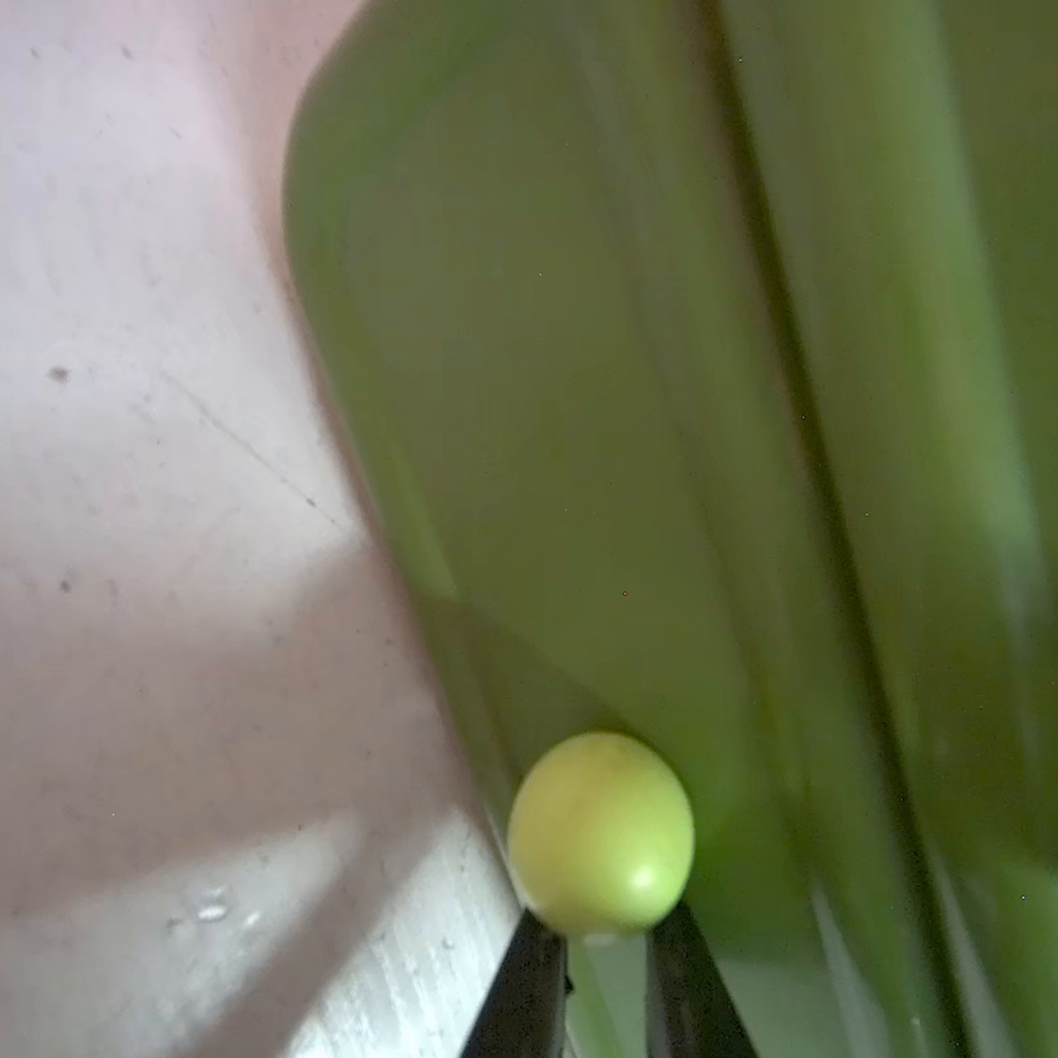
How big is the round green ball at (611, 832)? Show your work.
Physical size ≈ 2.4 cm
Endpoints: (507, 839), (693, 828)
Size in the image = √((693 - 507)² + (839 - 828)²) = 186 px
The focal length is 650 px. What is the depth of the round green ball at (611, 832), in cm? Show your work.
Distance from the camera = focal length × physical size / size in the image = 650 × 2.4 / 186 = 8.4 cm
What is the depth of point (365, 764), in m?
0.103
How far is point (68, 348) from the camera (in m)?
0.077
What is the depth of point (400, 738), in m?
0.108
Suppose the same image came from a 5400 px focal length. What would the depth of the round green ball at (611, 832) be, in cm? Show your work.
Distance from the camera = focal length × physical size / size in the image = 5400 × 2.4 / 186 = 69.7 cm
